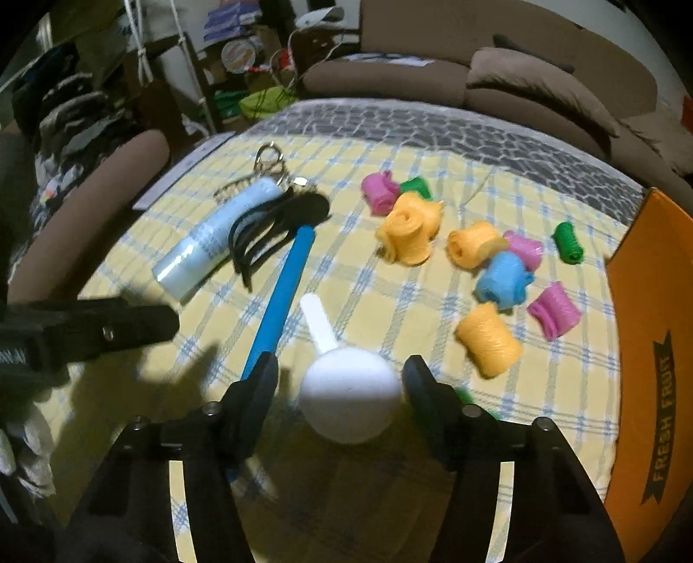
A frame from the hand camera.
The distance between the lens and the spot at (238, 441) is 6 centimeters.
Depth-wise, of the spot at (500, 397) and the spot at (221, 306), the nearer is the spot at (500, 397).
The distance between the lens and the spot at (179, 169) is 64 centimeters.
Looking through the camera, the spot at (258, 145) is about 32 centimeters away.
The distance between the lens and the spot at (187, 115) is 92 centimeters.
